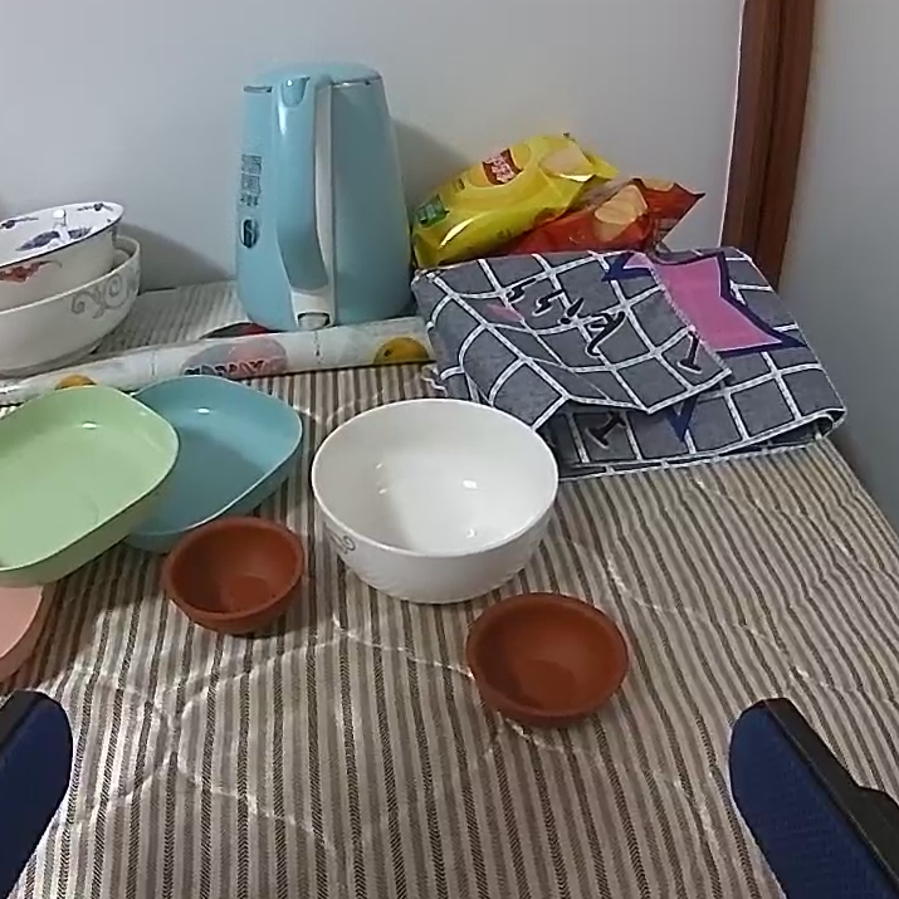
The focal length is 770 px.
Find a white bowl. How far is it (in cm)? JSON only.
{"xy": [431, 493], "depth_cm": 42.6}
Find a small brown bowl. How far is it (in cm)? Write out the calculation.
Pixel: (550, 658)
Edges: (468, 658), (628, 658)
Span in the image = 628 - 468 = 160 px
True span ≈ 7.2 cm
Depth = focal length × true span / span in the image = 770 × 7.2 / 160 = 34.6 cm
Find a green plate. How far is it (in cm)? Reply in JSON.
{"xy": [60, 477], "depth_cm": 42.4}
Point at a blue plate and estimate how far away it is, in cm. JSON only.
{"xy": [235, 436], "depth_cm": 49.4}
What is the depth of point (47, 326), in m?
0.525
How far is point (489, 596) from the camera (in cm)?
39.3
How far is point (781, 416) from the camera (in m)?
0.467
